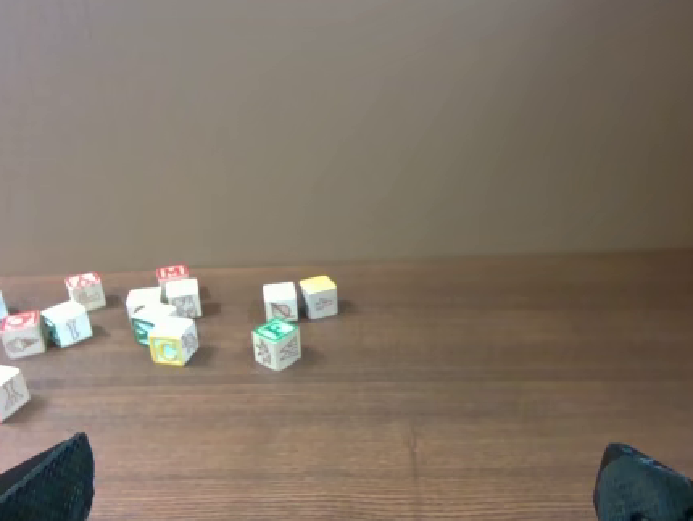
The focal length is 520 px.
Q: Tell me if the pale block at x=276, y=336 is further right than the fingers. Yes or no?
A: No.
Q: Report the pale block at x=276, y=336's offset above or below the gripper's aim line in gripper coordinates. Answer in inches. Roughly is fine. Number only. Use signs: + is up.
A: -6
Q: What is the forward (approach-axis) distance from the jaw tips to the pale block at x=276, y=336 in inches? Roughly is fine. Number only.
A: 12
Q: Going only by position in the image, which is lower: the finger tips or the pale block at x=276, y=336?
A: The finger tips.
